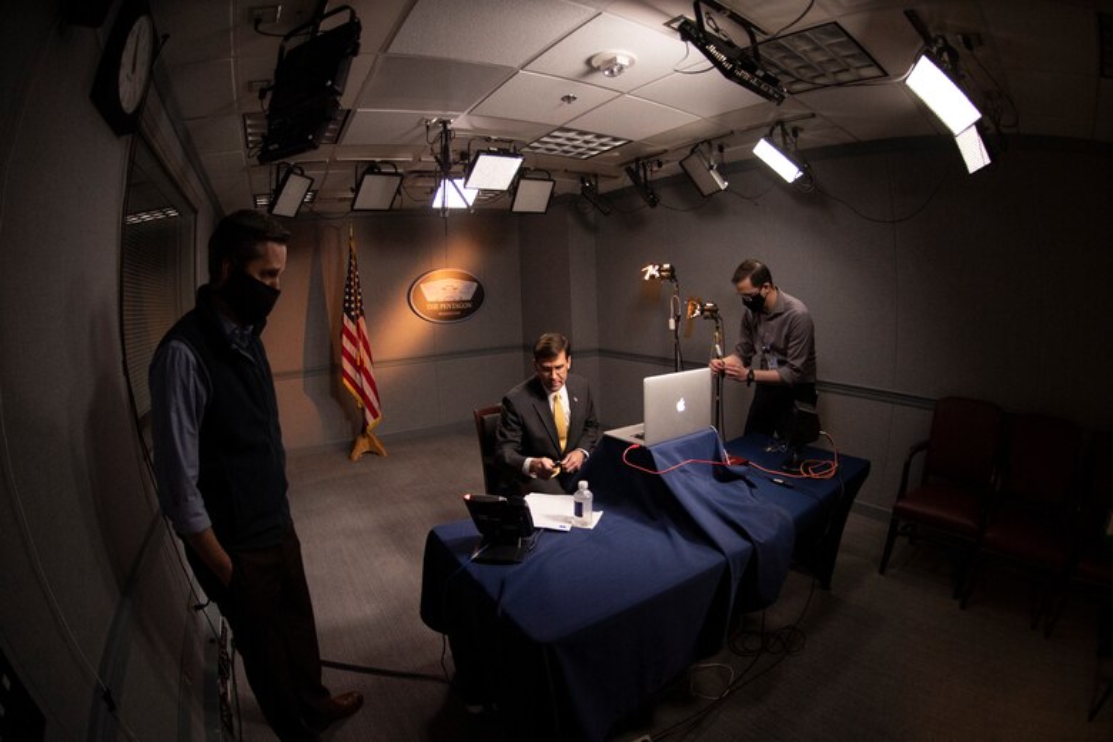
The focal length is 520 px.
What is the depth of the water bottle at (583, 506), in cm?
206.1
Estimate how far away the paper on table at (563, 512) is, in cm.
214.8
